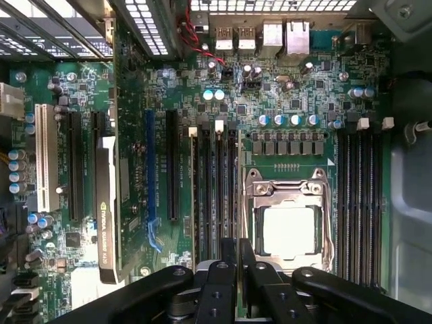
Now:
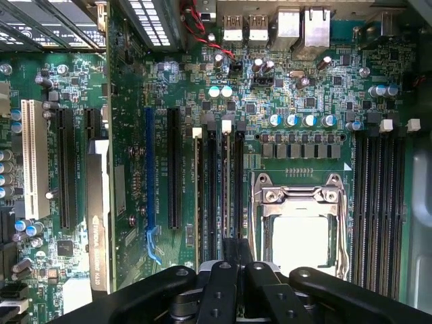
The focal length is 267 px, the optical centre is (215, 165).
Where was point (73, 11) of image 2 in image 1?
[83, 25]
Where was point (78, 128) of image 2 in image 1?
[85, 129]
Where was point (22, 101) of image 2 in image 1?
[36, 105]
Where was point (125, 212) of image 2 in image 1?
[129, 200]
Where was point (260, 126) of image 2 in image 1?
[250, 126]
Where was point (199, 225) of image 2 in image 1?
[195, 216]
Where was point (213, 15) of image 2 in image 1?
[206, 28]
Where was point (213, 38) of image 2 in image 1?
[206, 48]
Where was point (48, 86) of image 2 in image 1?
[58, 91]
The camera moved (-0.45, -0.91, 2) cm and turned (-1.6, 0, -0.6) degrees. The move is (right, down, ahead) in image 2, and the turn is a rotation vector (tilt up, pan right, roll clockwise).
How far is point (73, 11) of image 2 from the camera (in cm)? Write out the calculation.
In image 1: (83, 25)
Lens distortion: small
Without the rotation = (83, 25) rotated by (1.6, 0, 0.6) degrees = (83, 14)
Shift in x = 83 - 73 = 10 px
Pixels from centre = 83 - 215 = -132 px
Depth = (focal length · move right - pixels from centre · move ahead) / shift = (267 · (-0.45) - (-132) · 2) / 10 = (-120.15 - (-264)) / 10 = 143.85 / 10 = 14.4 cm
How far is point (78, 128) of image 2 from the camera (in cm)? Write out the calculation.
In image 1: (85, 129)
Lens distortion: small
Without the rotation = (85, 129) rotated by (1.6, 0, 0.6) degrees = (85, 120)
Shift in y = 120 - 128 = -8 px, too small to triangulate
Estimated depth ≈ 20.1 cm
